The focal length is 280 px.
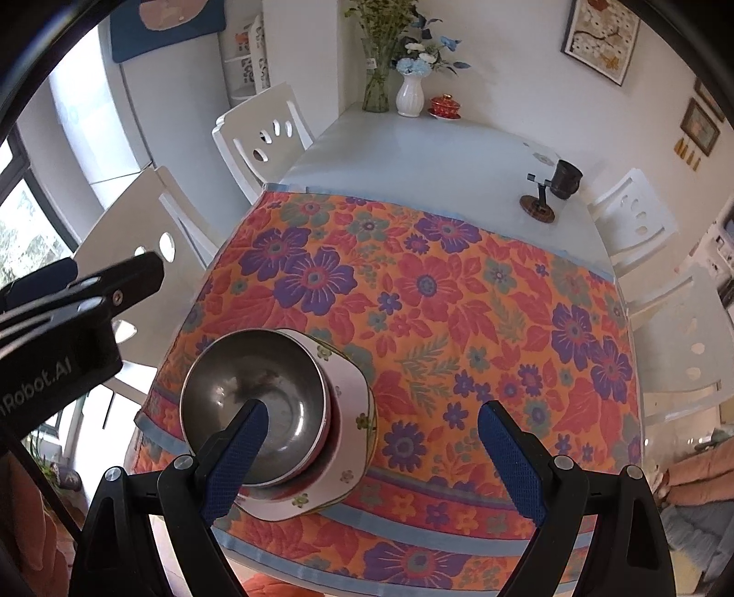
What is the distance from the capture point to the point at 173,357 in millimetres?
318

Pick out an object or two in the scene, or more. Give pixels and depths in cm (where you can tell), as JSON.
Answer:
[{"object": "steel bowl", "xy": [257, 395]}, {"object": "plate", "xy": [353, 400], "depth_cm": 26.6}]

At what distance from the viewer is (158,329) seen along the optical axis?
1.300 feet

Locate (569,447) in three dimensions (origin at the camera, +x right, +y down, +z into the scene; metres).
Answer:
(0.264, 0.160, 0.277)

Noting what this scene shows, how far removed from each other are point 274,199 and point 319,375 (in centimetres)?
43.2

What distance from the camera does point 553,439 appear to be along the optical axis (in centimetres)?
28.5

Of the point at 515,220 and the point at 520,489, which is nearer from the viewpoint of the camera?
the point at 520,489

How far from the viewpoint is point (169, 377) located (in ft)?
1.000

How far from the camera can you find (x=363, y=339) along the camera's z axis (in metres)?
0.348

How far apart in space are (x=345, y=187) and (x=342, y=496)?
1.712 ft

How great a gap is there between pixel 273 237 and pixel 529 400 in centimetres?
45.1

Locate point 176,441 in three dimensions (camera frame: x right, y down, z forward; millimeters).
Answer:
(-238, 142, 268)

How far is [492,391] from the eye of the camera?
1.043 feet

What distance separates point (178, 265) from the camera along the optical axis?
43.1 cm

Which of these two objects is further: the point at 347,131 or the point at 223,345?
the point at 347,131

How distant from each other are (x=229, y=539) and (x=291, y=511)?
0.387ft

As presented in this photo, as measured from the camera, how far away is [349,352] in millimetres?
338

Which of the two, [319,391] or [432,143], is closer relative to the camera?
[319,391]
